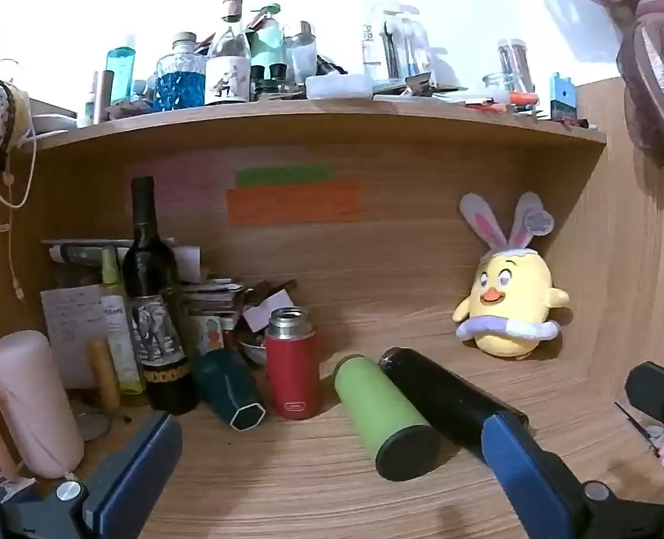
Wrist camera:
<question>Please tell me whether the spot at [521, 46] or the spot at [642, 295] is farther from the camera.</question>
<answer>The spot at [521, 46] is further away.</answer>
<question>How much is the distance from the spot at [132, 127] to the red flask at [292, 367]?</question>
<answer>Roughly 31.5 centimetres.</answer>
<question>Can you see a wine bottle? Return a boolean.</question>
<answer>True</answer>
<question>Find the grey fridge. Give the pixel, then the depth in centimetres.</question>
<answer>This photo doesn't show any grey fridge.</answer>
